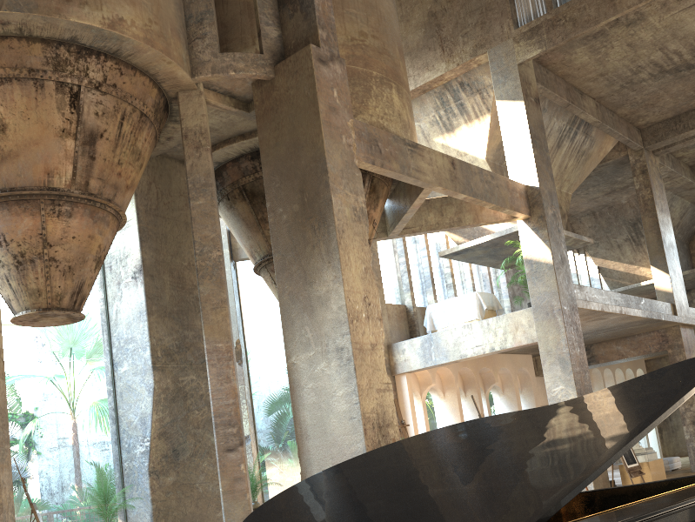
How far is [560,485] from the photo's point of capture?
1369mm

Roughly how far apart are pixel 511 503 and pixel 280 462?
55445mm

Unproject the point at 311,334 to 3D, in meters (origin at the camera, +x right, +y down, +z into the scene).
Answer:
(-0.42, 0.87, 9.04)

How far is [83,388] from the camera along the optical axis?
46481mm

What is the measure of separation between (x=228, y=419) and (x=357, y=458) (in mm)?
6840

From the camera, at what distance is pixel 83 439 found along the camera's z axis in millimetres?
44688

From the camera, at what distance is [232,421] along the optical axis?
8914mm

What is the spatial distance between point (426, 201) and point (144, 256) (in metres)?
6.06

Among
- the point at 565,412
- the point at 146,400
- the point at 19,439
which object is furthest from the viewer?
the point at 19,439

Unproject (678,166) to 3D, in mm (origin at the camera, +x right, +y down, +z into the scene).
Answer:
(10282, -2918, 23753)

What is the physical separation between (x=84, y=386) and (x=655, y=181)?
119 feet

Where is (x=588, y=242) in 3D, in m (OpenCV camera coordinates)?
(6.15, -0.48, 19.44)

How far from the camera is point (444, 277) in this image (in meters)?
20.3

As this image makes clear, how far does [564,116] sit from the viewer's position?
62.3ft

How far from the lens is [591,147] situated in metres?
20.5

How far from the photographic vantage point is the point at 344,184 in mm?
9316

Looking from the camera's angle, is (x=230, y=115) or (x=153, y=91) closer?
(x=153, y=91)

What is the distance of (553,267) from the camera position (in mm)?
14514

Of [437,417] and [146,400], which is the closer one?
[146,400]

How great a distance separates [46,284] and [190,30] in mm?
3573

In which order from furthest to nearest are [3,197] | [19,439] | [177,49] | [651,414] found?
[19,439] → [177,49] → [3,197] → [651,414]

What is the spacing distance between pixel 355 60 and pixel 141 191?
3793 millimetres
